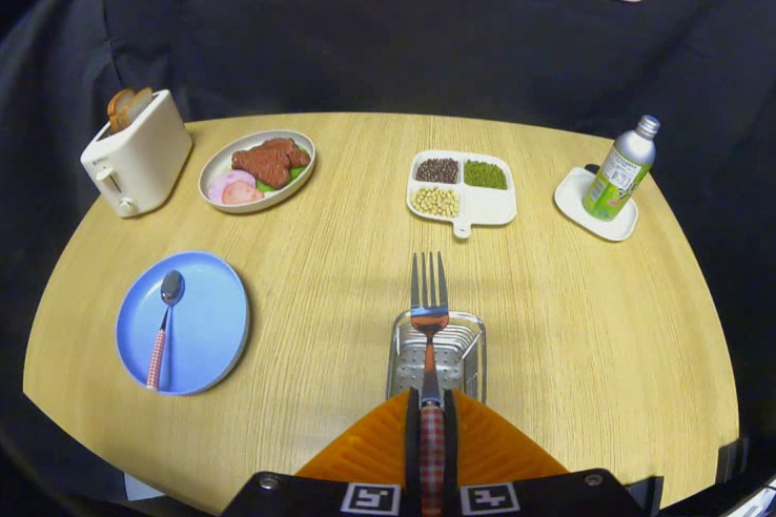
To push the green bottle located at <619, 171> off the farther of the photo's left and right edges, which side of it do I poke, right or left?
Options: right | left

right

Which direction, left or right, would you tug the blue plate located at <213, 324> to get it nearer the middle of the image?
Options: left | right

right

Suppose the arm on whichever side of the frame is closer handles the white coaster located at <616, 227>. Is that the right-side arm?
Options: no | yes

yes

